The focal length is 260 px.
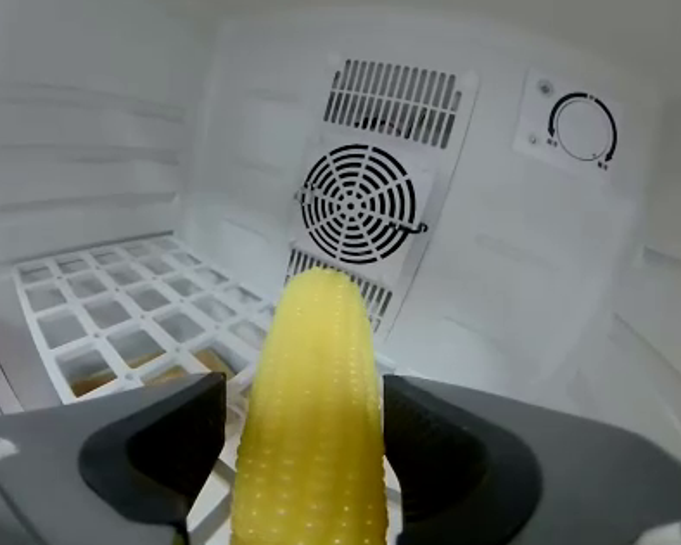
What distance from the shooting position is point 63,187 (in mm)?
120

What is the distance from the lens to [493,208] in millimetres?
149

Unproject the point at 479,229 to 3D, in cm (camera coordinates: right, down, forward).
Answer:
(8.8, -2.5, 15.6)

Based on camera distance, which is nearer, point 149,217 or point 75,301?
point 75,301

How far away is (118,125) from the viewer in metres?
0.138

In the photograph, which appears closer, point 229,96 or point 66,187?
point 66,187

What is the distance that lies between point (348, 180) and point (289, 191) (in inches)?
2.14

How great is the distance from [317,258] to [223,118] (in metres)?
0.154

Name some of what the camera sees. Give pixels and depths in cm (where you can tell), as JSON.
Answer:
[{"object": "dial", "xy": [579, 128]}, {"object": "yellow corn cob", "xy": [308, 469]}, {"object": "fan grille", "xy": [358, 198], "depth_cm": 16.6}]

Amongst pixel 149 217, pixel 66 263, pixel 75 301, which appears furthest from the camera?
pixel 149 217

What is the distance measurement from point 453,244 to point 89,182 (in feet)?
0.879

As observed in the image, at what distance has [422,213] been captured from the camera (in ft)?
0.536

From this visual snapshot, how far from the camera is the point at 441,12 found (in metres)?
0.117

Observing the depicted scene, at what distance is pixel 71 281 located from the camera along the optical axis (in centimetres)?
12.4

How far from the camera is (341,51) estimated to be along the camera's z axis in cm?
14.9

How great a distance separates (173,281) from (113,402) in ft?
0.437

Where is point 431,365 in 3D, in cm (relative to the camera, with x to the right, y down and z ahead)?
(6.9, 7.1, 19.4)

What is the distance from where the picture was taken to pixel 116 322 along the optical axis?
0.389 feet
